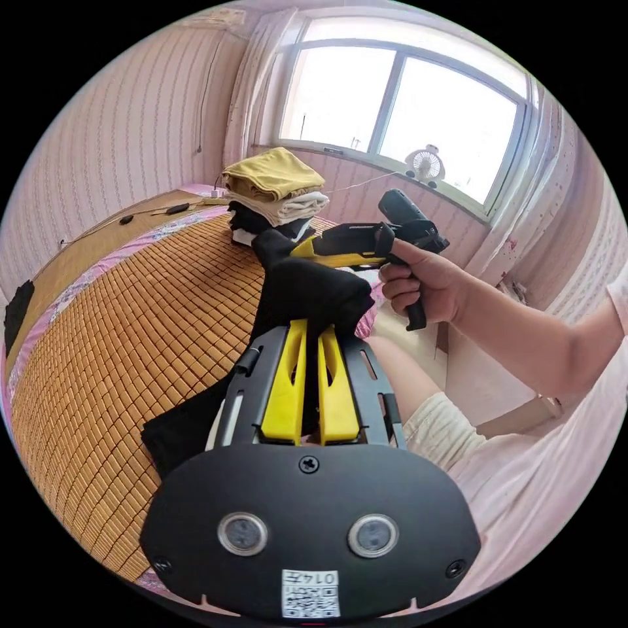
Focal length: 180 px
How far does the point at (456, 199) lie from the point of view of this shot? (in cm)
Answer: about 107.1 cm
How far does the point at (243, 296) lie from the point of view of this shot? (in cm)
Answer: about 54.7 cm
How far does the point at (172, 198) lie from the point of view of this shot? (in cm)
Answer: about 108.1 cm
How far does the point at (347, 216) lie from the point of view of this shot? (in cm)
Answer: about 160.6 cm
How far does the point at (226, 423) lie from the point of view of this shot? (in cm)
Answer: about 6.1 cm
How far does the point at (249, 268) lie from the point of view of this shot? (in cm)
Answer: about 64.2 cm
